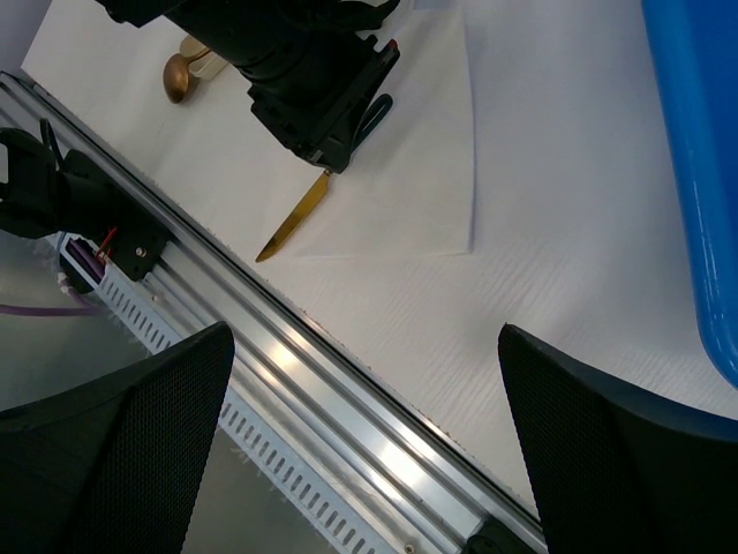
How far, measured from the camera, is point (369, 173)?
0.401 meters

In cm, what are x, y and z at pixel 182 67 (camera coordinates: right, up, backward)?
(-19.8, 22.0, -47.2)

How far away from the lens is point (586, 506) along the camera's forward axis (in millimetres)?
88

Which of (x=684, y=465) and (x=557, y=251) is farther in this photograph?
(x=557, y=251)

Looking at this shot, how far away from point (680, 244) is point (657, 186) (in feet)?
0.143

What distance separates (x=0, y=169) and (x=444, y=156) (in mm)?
374

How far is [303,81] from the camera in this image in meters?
0.279

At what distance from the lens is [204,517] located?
44.2 cm

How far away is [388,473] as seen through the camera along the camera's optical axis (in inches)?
14.82

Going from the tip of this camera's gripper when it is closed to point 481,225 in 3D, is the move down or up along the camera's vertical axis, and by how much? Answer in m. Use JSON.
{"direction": "up", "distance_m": 0.059}

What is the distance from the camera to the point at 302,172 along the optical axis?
428mm

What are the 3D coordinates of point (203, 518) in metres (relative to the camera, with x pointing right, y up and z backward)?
(-0.165, -0.239, -0.442)

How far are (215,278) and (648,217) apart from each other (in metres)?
0.386

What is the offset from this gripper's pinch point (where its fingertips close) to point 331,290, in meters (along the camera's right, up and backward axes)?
(-0.033, 0.006, -0.259)

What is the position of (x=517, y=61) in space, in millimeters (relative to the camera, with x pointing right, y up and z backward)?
(118, 172, -360)

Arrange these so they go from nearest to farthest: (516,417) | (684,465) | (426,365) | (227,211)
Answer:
(684,465) → (516,417) → (426,365) → (227,211)

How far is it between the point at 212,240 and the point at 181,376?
15.20 inches

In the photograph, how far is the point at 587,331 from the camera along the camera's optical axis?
32.7 centimetres

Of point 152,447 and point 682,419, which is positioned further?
point 152,447

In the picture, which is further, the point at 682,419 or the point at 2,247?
the point at 2,247

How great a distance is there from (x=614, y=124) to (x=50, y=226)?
1.663 feet

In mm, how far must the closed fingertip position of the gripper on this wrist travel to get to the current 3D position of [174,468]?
67

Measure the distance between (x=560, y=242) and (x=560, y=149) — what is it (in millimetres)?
72

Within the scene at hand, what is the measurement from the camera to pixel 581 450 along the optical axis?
9.0 centimetres

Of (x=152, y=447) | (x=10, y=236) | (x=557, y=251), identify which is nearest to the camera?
(x=152, y=447)

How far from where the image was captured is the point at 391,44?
0.958 ft

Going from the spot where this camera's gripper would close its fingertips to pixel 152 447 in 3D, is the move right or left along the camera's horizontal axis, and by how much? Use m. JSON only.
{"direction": "left", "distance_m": 0.043}
